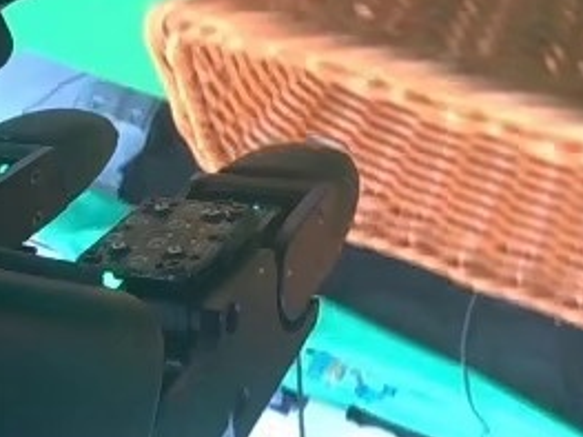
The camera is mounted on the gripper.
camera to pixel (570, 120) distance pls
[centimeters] roughly 21.4 centimeters
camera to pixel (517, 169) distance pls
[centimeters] roughly 37.3 centimeters
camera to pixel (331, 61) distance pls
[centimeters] roughly 22.5 centimeters
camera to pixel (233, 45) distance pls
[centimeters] roughly 23.7 centimeters
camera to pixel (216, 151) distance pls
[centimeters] roughly 37.6 centimeters
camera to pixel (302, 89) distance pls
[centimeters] roughly 36.2 centimeters
